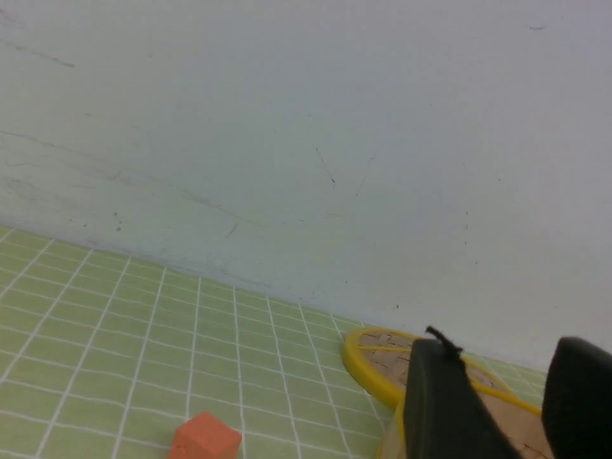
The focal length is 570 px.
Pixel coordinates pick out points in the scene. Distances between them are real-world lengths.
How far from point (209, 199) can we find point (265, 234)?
0.088 meters

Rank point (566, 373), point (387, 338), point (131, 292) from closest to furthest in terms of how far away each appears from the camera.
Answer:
point (566, 373), point (131, 292), point (387, 338)

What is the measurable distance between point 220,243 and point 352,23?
318 mm

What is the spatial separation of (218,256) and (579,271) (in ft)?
1.701

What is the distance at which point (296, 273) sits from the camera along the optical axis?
781 millimetres

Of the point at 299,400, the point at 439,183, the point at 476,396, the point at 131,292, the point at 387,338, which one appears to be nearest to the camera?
the point at 476,396

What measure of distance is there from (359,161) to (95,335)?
396 millimetres

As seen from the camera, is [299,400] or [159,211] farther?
[159,211]

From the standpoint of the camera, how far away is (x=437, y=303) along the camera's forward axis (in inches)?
32.63

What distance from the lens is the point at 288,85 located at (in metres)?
0.710

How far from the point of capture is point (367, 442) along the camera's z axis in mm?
513

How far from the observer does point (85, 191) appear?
705 millimetres

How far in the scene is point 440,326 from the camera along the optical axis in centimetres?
84.0

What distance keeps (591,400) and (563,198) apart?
0.776 meters

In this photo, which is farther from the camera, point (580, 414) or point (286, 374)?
point (286, 374)

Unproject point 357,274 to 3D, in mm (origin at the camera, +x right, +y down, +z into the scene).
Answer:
(70, 62, 796)

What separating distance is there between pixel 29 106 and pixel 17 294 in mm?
249

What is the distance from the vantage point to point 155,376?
0.490 meters

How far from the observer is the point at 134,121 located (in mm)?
692

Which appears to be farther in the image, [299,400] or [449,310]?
[449,310]

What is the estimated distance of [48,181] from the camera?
695 millimetres

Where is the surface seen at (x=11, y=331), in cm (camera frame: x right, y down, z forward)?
(-24.9, 8.7, 47.7)

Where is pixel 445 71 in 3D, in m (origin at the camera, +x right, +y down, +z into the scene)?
(0.175, -0.198, 0.737)
